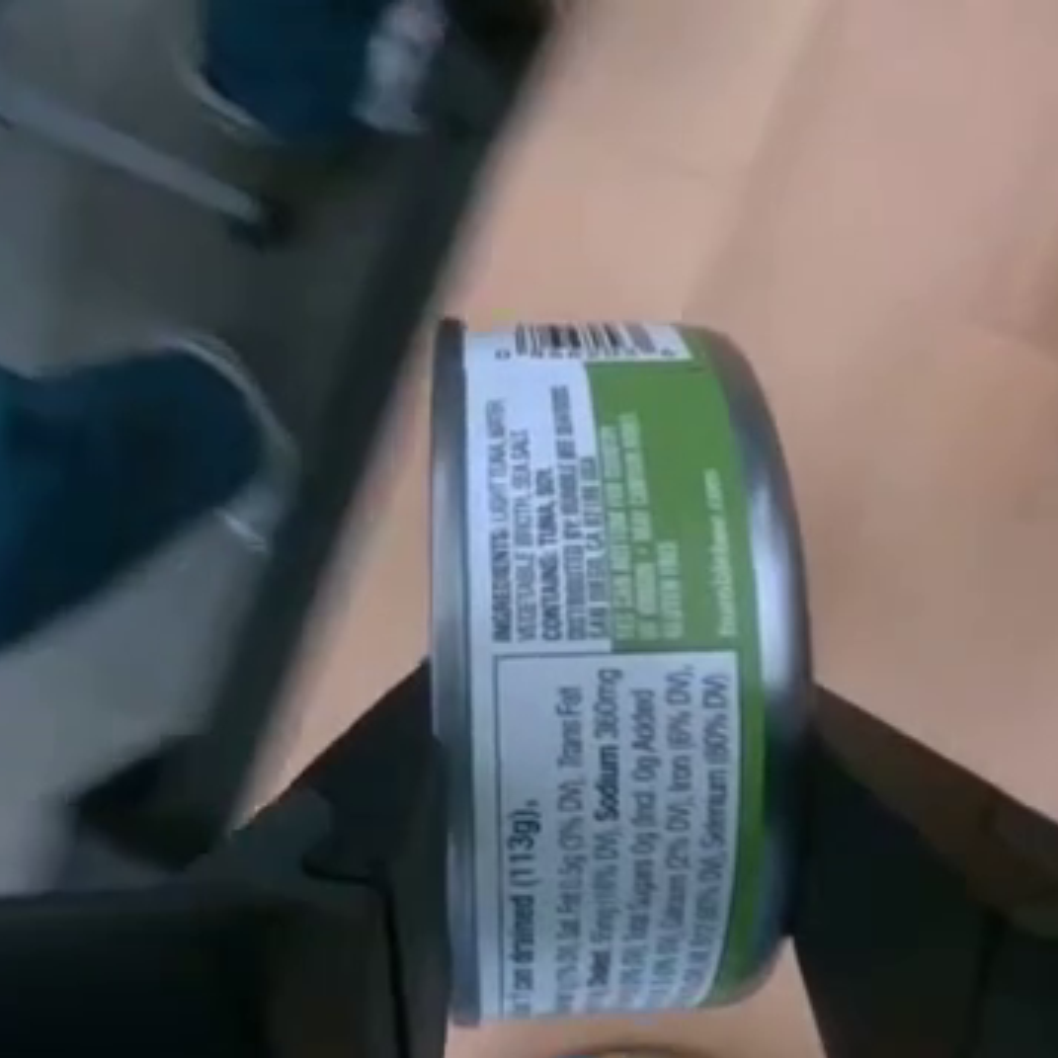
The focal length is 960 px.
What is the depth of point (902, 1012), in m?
0.07
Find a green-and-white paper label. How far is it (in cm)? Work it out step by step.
Position in the image: (614, 677)
Opposite edges: (469, 672), (756, 665)
Span in pixels = √((756 − 469)² + (672 − 665)²) = 287 px
Real span ≈ 2.6 cm
Depth = focal length × real span ÷ span in pixels = 960 × 2.6 ÷ 287 = 8.7 cm
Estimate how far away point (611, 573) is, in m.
0.09
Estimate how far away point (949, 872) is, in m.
0.06
